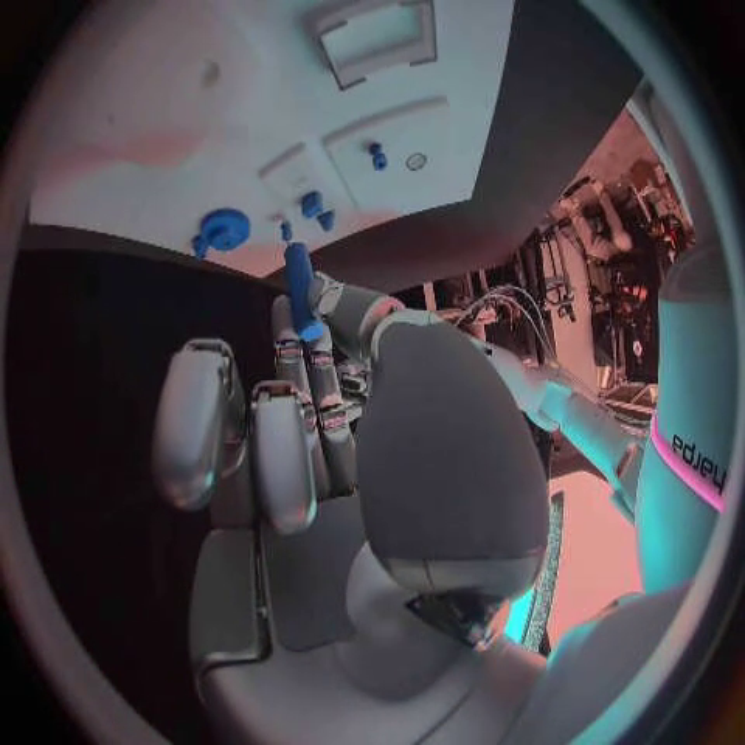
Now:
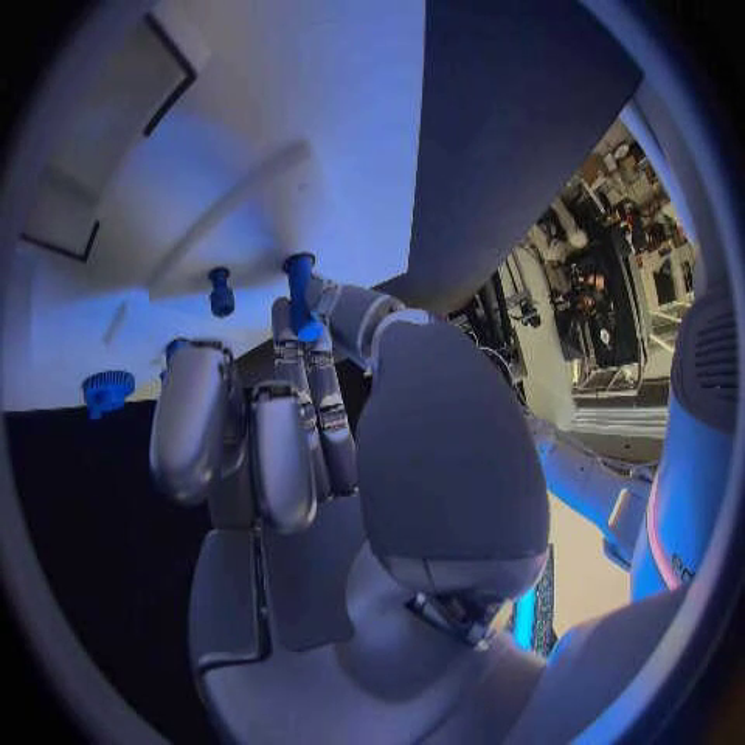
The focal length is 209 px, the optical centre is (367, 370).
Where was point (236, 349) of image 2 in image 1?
[336, 232]
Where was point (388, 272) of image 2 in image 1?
[457, 197]
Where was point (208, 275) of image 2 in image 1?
[367, 150]
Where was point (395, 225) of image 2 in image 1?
[470, 161]
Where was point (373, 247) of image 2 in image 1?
[454, 172]
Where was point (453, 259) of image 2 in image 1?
[502, 203]
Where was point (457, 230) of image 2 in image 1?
[507, 177]
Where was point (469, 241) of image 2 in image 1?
[515, 190]
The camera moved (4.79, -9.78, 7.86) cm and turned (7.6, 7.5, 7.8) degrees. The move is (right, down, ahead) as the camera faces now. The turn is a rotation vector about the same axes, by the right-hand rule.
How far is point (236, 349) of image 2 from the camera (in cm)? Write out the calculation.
Same point in image 1: (336, 232)
Lens distortion: too large to triangulate
Depth ≈ 21.5 cm
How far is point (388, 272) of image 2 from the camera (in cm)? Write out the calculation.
Same point in image 1: (457, 197)
Lens distortion: too large to triangulate
Depth ≈ 20.7 cm
